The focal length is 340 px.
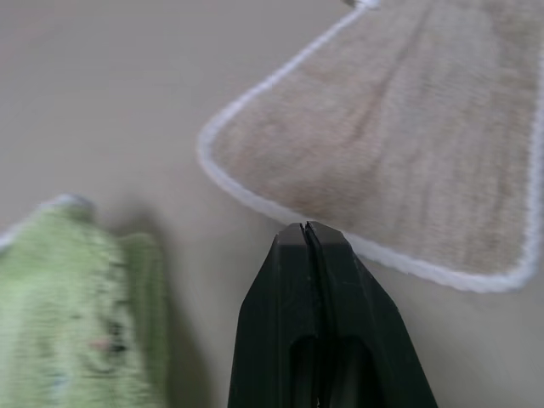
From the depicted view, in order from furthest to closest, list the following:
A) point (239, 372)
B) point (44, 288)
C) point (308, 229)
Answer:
point (44, 288), point (308, 229), point (239, 372)

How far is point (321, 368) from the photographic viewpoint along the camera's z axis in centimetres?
6.3

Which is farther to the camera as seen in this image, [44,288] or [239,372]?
[44,288]

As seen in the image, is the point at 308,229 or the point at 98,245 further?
the point at 98,245

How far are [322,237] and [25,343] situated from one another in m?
0.125

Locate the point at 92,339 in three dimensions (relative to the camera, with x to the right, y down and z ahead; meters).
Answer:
(-0.064, 0.048, 0.119)

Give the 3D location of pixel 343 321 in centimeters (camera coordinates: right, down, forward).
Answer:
(1.3, 2.1, 6.0)

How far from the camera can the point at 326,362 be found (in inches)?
2.47

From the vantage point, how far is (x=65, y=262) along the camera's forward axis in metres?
0.137

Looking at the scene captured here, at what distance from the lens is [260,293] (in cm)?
6.8

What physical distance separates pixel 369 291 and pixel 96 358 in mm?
99

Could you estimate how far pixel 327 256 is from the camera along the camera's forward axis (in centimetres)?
7.4

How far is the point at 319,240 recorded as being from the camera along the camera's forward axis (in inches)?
3.13

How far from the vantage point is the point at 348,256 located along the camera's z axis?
0.242ft

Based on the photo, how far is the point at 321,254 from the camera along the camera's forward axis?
0.075 meters

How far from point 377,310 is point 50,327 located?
125 mm

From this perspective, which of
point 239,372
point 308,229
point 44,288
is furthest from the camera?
point 44,288

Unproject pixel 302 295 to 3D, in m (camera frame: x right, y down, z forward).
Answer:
(0.006, 0.018, 0.065)

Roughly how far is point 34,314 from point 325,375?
0.415 feet

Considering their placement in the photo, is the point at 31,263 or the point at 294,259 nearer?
the point at 294,259

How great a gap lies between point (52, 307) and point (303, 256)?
113 millimetres

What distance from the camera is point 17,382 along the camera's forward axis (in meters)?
0.124
